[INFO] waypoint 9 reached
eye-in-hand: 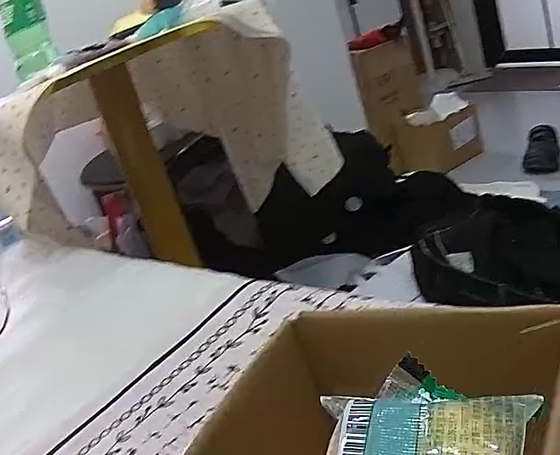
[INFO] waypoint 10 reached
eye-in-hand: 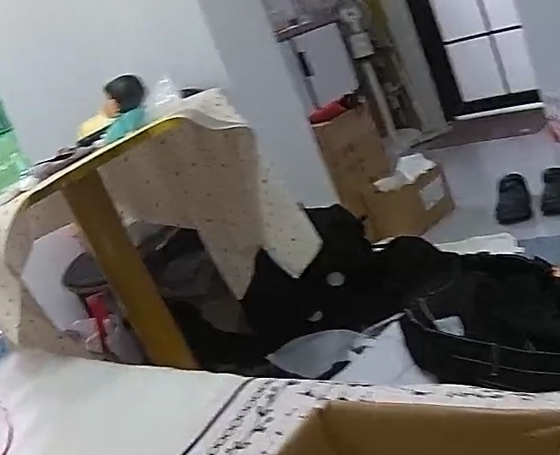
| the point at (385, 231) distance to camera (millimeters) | 1970 |
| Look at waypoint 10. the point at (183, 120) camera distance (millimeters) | 892 |
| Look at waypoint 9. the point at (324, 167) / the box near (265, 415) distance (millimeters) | 876 |
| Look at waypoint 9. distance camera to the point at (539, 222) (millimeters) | 1079 |
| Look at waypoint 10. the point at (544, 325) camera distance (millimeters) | 998 |
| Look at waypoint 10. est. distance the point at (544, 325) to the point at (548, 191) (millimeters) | 841 |
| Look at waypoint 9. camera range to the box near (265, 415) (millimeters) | 314 |
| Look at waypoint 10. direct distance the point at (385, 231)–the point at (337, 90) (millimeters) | 1112 |
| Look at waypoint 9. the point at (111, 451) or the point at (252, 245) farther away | point at (252, 245) |
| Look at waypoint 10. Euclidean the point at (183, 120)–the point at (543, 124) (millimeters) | 2133 |
